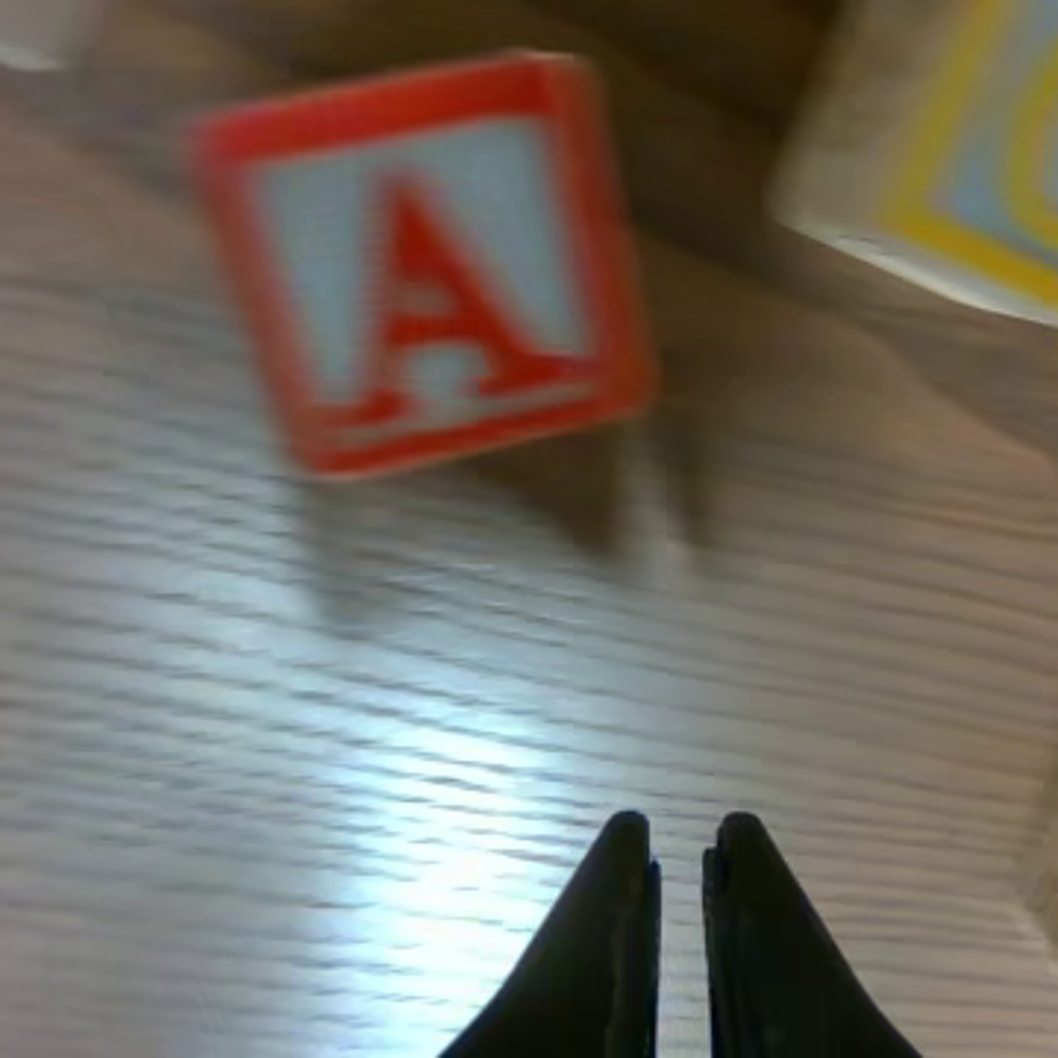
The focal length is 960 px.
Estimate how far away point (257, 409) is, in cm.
10.4
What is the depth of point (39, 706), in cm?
11.1
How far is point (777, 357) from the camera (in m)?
0.114
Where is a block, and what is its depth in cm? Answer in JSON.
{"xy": [409, 192], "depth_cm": 7.3}
